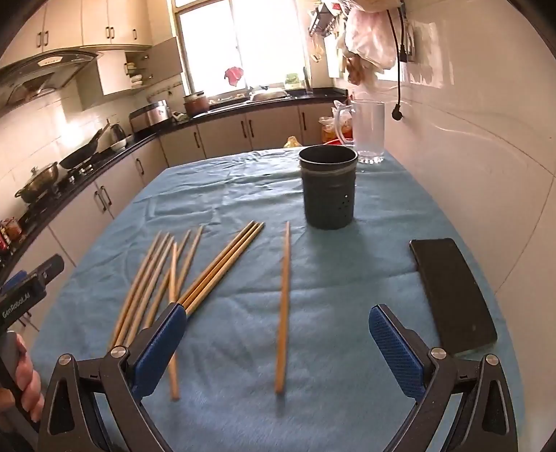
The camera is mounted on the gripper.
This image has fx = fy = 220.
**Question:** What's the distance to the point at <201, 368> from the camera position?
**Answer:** 167 millimeters

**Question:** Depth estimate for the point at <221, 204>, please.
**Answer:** 409 millimeters

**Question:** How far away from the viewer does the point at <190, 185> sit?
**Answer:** 517 millimeters

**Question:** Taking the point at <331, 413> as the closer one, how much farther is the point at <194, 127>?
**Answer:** 1332 millimeters

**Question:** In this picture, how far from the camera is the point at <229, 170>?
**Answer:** 552 millimeters

